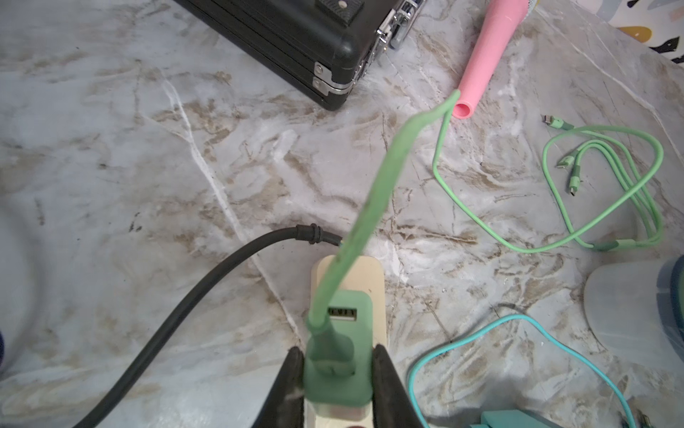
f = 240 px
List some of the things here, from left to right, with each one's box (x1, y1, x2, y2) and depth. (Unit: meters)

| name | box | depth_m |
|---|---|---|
| black hard case | [176, 0, 398, 110] | 0.164 |
| beige power strip | [306, 256, 387, 428] | 0.156 |
| pink microphone | [452, 0, 537, 119] | 0.234 |

